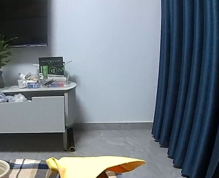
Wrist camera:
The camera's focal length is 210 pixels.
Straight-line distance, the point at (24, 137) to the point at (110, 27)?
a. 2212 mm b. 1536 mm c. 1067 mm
c.
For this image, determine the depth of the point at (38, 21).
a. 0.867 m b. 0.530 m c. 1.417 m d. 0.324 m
c.
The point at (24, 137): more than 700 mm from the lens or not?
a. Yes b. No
a.
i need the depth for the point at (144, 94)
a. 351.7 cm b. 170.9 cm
b.
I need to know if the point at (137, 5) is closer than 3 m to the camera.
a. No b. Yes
b.
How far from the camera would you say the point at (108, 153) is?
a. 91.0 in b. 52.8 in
b.
